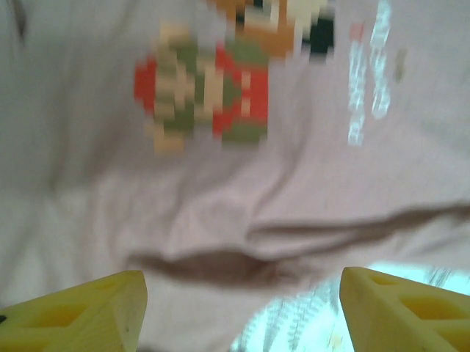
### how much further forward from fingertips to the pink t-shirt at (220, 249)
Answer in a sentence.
Only counting the approach direction, the pink t-shirt at (220, 249) is forward of the fingertip plane by 9.7 centimeters.

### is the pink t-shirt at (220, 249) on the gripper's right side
nope

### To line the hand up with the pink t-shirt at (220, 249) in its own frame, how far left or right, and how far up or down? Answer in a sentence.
Aligning the claw with the pink t-shirt at (220, 249) in the gripper's frame takes 1.5 centimeters to the left and 6.9 centimeters down.

